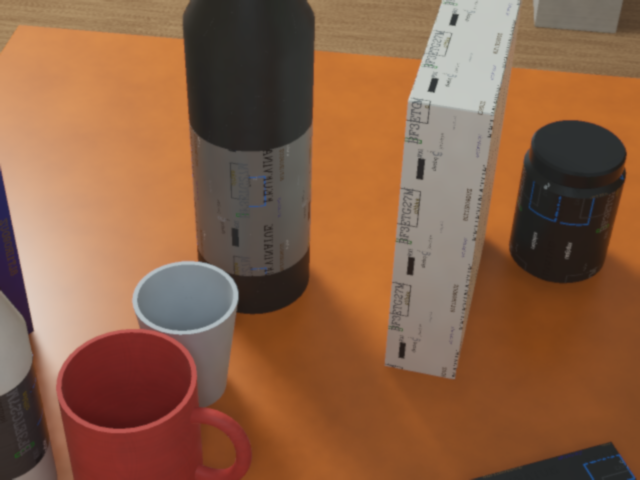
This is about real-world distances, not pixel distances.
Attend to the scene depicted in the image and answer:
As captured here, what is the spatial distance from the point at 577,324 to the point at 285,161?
0.872 feet

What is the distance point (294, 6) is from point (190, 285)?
0.21 meters

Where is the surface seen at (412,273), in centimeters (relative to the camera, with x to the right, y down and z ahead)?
(6.3, 2.3, 76.1)

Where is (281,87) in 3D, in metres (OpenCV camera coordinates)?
(-0.025, -0.100, 0.736)

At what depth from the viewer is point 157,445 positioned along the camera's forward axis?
665 mm

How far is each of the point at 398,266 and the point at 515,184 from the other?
27.1cm

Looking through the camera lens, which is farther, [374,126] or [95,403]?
[374,126]

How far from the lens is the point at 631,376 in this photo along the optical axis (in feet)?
2.70

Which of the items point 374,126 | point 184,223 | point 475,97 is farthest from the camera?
point 374,126

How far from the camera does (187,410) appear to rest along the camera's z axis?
2.203 feet

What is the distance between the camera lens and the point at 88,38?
1164 mm

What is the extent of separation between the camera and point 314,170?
1.00m

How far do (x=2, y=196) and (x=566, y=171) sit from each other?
402 mm

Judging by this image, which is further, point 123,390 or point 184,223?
point 184,223

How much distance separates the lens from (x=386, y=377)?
818mm

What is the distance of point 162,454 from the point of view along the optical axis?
67.2 cm

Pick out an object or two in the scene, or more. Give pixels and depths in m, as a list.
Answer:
- cup [192,308]: 0.798 m
- box [448,181]: 0.704 m

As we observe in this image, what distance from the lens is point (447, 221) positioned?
0.72 metres
